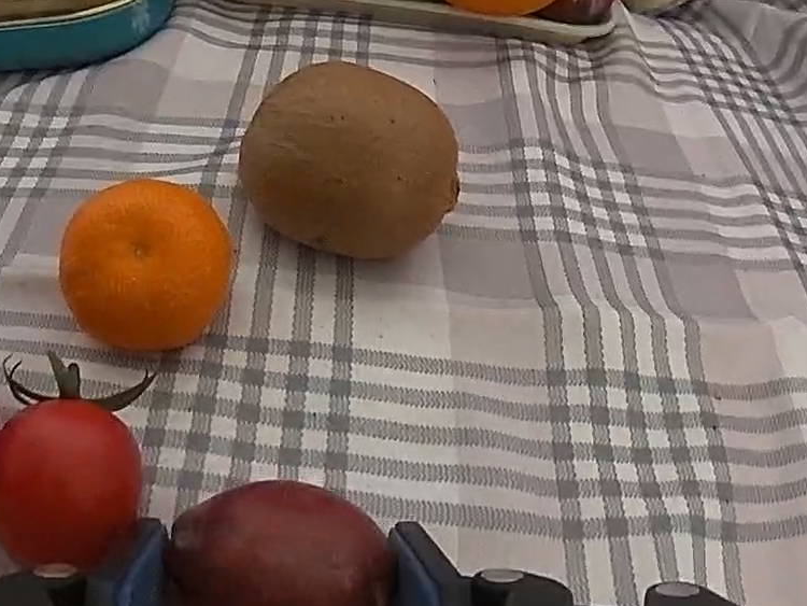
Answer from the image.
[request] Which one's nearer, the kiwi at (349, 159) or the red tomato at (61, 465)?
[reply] The red tomato.
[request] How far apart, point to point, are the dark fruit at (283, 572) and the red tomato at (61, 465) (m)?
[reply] 0.052 meters.
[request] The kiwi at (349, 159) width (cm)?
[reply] 5.8 centimeters.
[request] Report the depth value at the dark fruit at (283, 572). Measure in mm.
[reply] 121 millimeters.
